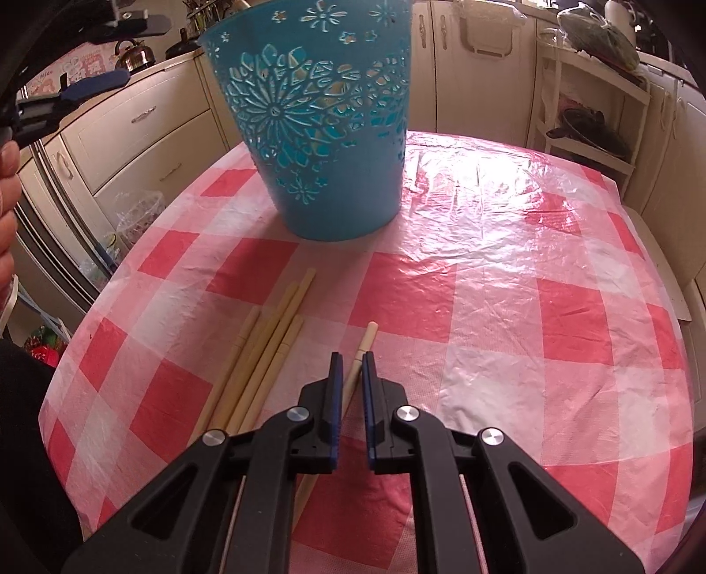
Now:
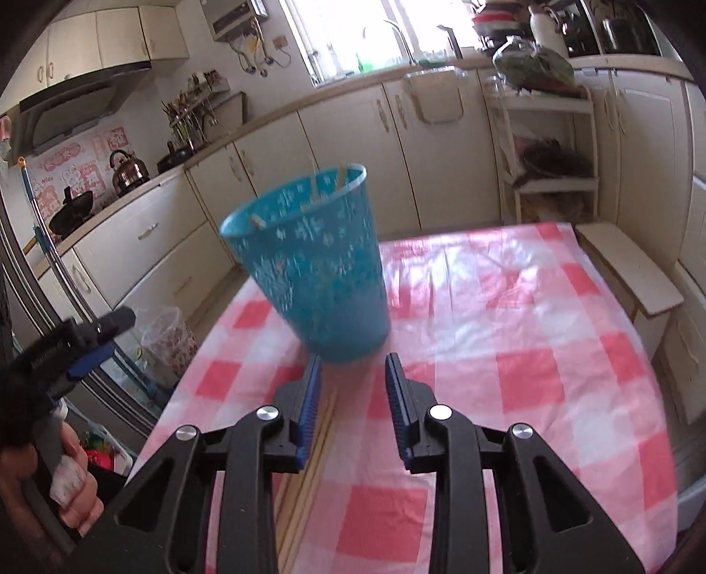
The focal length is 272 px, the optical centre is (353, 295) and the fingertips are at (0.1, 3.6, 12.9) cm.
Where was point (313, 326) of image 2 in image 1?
[295, 176]
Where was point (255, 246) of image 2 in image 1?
[237, 42]
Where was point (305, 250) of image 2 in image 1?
[309, 48]
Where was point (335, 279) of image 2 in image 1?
[345, 100]
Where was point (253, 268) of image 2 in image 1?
[228, 77]
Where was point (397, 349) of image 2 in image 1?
[406, 237]
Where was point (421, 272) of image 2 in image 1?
[446, 164]
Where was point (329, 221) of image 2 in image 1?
[356, 16]
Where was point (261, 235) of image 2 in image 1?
[249, 24]
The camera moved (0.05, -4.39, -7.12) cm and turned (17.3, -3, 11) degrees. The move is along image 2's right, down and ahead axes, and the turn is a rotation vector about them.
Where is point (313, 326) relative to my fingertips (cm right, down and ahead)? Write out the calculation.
Same point in image 1: (295, 176)
Lens distortion: too large to triangulate
Estimated depth: about 22.9 cm
Right of the camera = (x - centre x) * depth / focal length = (313 - 353) * 22.9 / 272 = -3.4 cm
Down from the camera = (y - centre y) * depth / focal length = (326 - 295) * 22.9 / 272 = 2.6 cm
From the fingertips = (right, down, depth) - fingertips = (-3.4, 2.6, 22.9) - (0.1, 3.6, 12.9) = (-3.5, -1.0, 10.0) cm
Between the fingers? no
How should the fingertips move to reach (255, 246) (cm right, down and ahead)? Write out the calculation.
Same point in image 1: (237, 42)
Lens distortion: too large to triangulate
Estimated depth: about 17.6 cm
Right of the camera: about -6.7 cm
Down from the camera: about -3.4 cm
From the fingertips = (right, down, depth) - fingertips = (-6.7, -3.4, 17.6) - (0.1, 3.6, 12.9) = (-6.8, -7.0, 4.7) cm
Between the fingers? no
